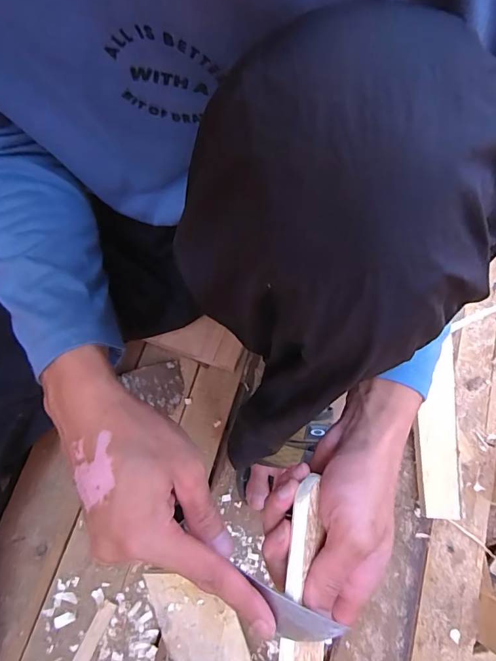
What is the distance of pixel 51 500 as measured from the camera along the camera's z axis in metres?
0.543

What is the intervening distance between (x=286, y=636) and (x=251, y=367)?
0.384 metres

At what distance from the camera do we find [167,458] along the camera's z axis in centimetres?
24.4

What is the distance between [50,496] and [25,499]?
0.033 meters

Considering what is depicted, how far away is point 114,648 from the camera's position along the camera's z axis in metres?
0.490

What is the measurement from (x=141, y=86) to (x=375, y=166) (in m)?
0.181

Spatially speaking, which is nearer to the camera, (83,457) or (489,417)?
(83,457)

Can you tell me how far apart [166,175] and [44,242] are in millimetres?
105

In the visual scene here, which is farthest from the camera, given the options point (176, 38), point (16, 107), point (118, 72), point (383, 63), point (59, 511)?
point (59, 511)

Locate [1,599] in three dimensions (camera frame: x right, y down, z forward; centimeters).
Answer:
(-30.7, 33.6, 50.6)

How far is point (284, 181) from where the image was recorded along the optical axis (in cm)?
13.3

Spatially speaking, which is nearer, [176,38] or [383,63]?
[383,63]

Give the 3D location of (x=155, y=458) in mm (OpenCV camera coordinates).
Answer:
(-54, 75, 239)

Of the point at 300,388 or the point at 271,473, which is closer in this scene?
the point at 300,388

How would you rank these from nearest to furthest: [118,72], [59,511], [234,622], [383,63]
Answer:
[383,63] → [118,72] → [234,622] → [59,511]

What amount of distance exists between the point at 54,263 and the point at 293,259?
0.211 m

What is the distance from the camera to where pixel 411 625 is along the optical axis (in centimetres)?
49.3

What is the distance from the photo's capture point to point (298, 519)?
258 mm

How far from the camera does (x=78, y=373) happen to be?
0.255 meters

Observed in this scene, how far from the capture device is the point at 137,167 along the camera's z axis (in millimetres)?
321

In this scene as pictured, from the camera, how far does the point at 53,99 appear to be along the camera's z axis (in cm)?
25.9

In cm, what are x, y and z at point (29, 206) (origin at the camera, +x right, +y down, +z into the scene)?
(-15.9, -9.0, 30.1)

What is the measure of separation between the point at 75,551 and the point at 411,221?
57.6 cm
